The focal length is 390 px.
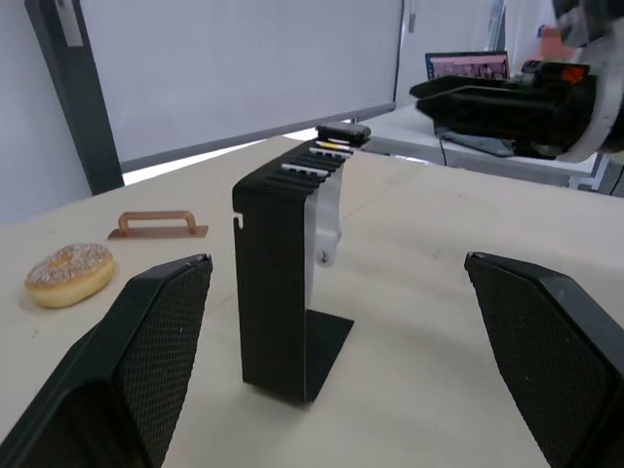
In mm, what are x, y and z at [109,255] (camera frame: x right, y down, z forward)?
(-227, 25, 432)

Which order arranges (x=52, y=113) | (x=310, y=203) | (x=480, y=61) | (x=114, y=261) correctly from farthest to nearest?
(x=480, y=61) > (x=52, y=113) > (x=114, y=261) > (x=310, y=203)

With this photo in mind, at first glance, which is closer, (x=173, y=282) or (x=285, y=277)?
(x=173, y=282)

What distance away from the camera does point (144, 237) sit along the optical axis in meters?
0.511

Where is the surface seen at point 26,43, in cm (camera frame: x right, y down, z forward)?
(-51.0, -34.1, 68.4)

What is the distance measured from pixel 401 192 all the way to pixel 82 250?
483 millimetres

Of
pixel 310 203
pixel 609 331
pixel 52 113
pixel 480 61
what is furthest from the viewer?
pixel 480 61

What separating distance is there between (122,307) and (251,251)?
0.526 ft

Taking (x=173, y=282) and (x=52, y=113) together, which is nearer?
(x=173, y=282)

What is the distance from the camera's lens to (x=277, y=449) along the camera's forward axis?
254 millimetres

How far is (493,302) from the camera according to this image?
0.088 m

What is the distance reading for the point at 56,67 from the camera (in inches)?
27.99

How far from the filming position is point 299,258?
8.56 inches

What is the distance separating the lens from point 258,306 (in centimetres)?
24.3

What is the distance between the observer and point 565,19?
270mm

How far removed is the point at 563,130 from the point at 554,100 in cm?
1.9

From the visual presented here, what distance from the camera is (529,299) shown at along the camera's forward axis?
0.246ft

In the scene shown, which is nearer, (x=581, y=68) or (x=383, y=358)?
(x=581, y=68)

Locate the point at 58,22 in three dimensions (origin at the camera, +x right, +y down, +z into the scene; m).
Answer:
(-0.454, -0.379, 0.686)

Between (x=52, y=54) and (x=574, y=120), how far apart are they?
830mm

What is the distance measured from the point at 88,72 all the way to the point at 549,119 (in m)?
0.817

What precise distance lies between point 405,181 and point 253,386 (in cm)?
51.4

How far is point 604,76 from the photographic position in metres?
0.234
